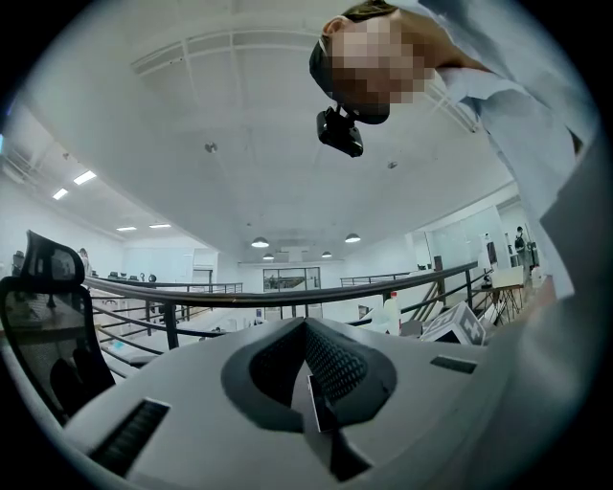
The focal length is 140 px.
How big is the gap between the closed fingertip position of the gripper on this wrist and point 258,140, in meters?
3.093

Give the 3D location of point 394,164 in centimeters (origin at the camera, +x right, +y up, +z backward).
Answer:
(151.0, 142.5, -213.3)

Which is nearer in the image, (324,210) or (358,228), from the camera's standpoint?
(324,210)

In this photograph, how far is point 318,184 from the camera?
3.686 metres

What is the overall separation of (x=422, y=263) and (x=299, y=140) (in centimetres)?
544.5

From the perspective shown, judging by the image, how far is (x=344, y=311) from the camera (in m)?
7.978

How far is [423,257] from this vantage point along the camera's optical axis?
14.499 ft

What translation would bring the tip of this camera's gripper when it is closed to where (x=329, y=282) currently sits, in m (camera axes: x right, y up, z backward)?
(1.140, -1.937, -7.303)

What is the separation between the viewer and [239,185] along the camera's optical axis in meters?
3.398

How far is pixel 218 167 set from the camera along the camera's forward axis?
2.720 m

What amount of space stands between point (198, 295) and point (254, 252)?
6514 millimetres

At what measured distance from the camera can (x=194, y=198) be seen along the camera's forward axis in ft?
8.969

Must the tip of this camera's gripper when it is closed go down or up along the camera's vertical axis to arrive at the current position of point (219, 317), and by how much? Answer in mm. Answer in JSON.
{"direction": "down", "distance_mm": 2109}

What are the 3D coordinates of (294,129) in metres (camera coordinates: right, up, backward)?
(-0.239, 2.038, -2.152)

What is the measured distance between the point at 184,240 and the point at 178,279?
1557 mm

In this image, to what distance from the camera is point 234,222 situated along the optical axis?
5.067 m

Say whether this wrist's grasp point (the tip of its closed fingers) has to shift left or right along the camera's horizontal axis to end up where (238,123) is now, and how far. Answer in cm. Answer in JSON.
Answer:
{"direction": "left", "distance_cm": 118.2}

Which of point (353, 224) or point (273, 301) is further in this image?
point (353, 224)

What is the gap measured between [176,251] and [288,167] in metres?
5.256

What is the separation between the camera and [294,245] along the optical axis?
7046mm

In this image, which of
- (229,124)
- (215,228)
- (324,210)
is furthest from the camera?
(324,210)

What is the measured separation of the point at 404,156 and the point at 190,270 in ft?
24.204

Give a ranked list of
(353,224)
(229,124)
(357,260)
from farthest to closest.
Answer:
(357,260)
(353,224)
(229,124)

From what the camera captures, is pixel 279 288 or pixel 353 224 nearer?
pixel 353 224

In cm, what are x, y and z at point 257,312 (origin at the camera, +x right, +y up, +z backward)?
(-292.2, -388.8, -763.3)

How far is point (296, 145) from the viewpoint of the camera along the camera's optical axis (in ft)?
8.222

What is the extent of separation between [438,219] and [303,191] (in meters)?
3.588
